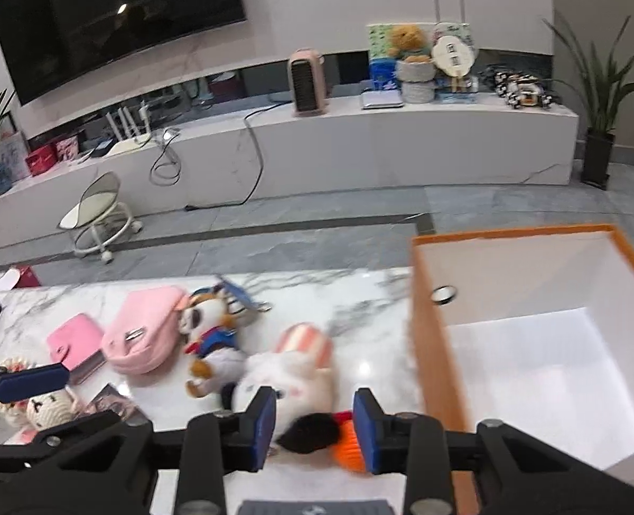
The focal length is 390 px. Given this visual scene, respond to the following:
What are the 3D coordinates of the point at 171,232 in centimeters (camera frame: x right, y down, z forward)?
(-56.6, -10.6, 148.7)

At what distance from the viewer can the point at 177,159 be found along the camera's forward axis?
146.5 cm

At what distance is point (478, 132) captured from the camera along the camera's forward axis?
1.296 m

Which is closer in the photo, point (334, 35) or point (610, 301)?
point (610, 301)

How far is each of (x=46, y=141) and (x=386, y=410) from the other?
87.29 inches

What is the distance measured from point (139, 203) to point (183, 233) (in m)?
0.330

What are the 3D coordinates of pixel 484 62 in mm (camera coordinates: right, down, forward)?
(678, -819, 1387)

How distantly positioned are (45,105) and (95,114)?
329mm

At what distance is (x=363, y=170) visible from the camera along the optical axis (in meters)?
1.445

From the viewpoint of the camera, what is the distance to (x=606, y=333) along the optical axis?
1.075ft

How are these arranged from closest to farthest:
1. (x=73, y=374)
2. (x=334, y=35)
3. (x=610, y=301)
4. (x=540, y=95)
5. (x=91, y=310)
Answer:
(x=610, y=301) → (x=73, y=374) → (x=91, y=310) → (x=540, y=95) → (x=334, y=35)

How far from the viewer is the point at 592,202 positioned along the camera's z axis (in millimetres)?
1254

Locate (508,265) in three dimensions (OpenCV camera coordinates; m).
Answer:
(0.177, 0.004, 0.339)

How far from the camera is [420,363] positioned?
13.41 inches

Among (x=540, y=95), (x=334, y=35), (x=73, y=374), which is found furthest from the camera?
(x=334, y=35)

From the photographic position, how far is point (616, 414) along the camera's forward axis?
0.884 feet

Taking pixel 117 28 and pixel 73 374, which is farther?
pixel 117 28

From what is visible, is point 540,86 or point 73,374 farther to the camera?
point 540,86

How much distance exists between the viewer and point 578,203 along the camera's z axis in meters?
1.254

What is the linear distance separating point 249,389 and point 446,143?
1274 millimetres

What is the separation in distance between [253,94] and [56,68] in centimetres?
94.5

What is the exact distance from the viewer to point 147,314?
0.414 meters

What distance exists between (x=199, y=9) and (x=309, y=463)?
4.995ft
